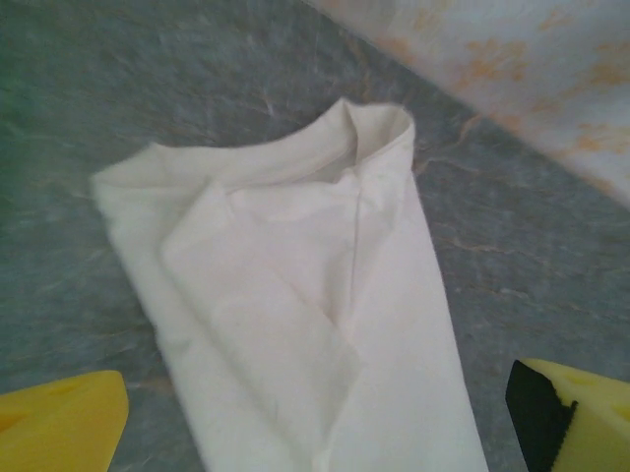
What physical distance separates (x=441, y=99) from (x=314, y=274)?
20.3 cm

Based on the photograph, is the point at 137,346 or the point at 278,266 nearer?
the point at 137,346

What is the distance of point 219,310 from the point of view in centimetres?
25.0

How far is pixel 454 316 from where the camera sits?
0.33 m

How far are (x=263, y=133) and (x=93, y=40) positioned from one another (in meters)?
0.13

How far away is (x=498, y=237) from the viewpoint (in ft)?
1.18

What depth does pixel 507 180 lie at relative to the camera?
0.37 metres

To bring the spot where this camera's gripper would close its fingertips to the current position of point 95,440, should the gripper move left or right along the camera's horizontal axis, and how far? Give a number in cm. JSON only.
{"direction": "left", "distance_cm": 4.7}

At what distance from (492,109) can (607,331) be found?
10.21 inches

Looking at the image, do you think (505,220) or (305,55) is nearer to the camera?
(305,55)

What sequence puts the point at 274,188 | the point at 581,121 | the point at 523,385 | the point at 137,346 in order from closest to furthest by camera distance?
the point at 523,385
the point at 137,346
the point at 274,188
the point at 581,121

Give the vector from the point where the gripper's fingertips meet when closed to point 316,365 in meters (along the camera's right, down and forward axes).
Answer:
(0.003, 0.058, 0.187)

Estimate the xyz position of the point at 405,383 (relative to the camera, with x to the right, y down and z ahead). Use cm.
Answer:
(7.6, 11.7, 30.7)

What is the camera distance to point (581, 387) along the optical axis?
7.4 centimetres

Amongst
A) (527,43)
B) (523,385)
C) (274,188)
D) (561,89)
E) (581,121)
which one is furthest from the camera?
(581,121)

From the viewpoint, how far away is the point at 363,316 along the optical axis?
30.1cm

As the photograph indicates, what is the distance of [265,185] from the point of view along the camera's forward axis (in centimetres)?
28.0

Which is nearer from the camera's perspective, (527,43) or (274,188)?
(274,188)

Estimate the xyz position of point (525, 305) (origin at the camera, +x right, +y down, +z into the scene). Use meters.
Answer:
(0.202, 0.064, 0.361)

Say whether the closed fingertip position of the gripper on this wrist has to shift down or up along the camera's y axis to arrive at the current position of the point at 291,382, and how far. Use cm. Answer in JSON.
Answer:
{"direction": "down", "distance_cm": 6.7}

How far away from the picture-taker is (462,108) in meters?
0.36

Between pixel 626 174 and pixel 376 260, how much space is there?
314 millimetres

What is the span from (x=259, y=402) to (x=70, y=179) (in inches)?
7.47

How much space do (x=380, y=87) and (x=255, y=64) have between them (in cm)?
10.9

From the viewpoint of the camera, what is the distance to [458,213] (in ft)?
1.13

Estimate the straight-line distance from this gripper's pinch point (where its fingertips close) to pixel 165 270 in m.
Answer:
0.18

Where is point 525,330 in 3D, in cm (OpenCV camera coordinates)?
(20.0, 8.8, 35.8)
